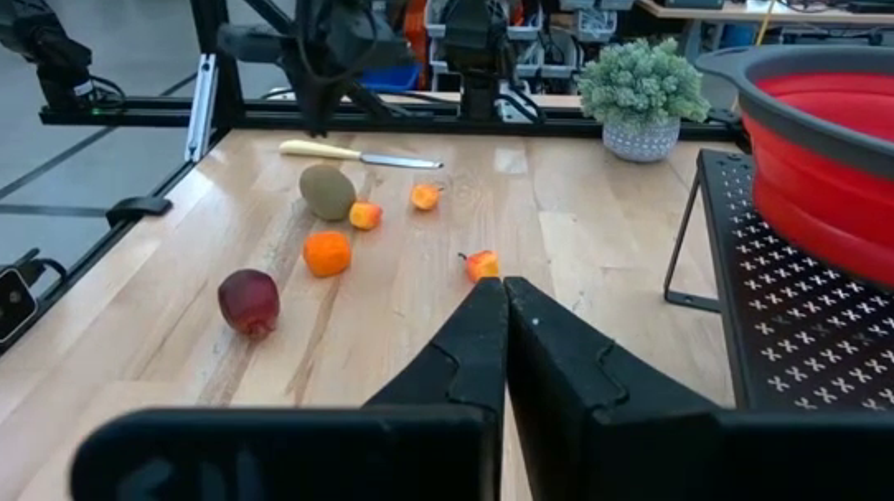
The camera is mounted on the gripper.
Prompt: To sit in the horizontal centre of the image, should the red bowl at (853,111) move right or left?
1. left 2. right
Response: 1

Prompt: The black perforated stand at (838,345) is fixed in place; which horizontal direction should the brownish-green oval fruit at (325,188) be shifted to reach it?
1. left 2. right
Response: 2

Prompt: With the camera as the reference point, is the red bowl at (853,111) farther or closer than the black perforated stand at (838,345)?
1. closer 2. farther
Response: 2

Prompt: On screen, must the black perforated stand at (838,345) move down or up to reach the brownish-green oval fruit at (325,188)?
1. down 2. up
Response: 2

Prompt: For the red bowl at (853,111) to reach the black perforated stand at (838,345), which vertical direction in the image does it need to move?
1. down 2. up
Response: 1

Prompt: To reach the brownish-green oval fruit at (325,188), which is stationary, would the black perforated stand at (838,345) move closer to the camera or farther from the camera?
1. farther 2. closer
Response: 1

